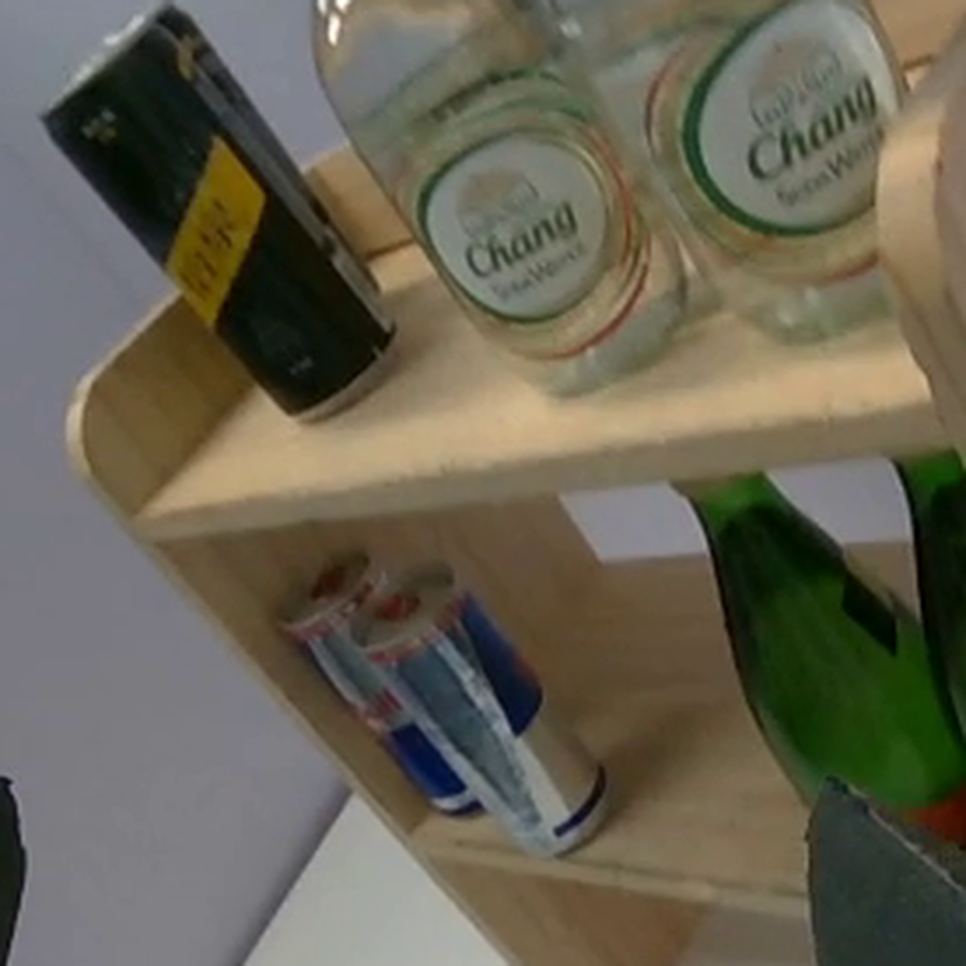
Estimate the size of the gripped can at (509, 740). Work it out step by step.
Physical size ≈ 13.9 cm
Edges: (388, 589), (587, 837)
Size in pixels = √((587 − 388)² + (837 − 589)²) = 318 px
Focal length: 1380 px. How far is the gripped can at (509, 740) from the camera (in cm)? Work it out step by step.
Depth = focal length × physical size / size in pixels = 1380 × 13.9 / 318 = 60.3 cm
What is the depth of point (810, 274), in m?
0.33
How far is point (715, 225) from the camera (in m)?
0.33
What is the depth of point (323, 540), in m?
0.64
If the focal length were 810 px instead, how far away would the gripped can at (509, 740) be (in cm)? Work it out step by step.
Depth = focal length × physical size / size in pixels = 810 × 13.9 / 318 = 35.4 cm
